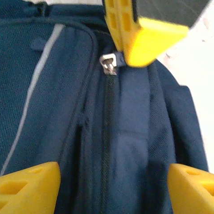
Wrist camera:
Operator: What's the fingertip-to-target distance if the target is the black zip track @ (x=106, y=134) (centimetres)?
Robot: 2.5
